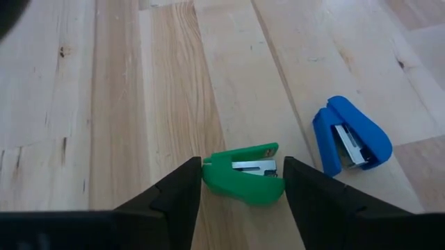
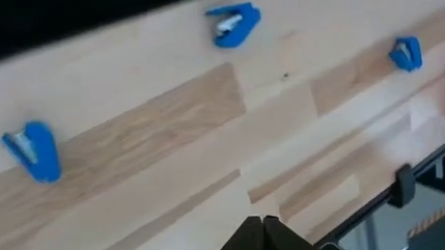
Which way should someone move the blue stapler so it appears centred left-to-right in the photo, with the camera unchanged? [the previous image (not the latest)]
left
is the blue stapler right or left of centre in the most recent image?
left
